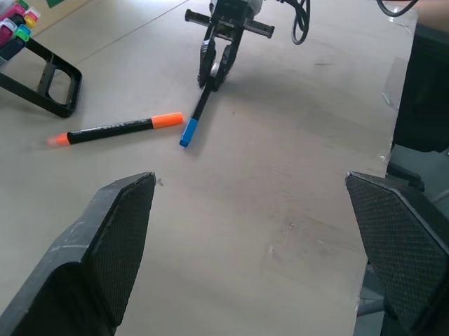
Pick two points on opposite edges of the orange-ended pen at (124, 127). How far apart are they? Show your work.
Physical size ≈ 13.1 cm
Edge pixels: (47, 142), (183, 116)
Size in pixels = √((183 − 47)² + (142 − 116)²) = 138 px
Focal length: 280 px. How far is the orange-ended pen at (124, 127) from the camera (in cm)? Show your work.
Distance from the camera = focal length × physical size / size in pixels = 280 × 13.1 / 138 = 26.6 cm
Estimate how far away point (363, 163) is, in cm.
27.7
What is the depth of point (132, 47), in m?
0.38
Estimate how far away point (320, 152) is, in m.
0.28
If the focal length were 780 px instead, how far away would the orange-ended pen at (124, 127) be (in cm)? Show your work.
Distance from the camera = focal length × physical size / size in pixels = 780 × 13.1 / 138 = 74.0 cm
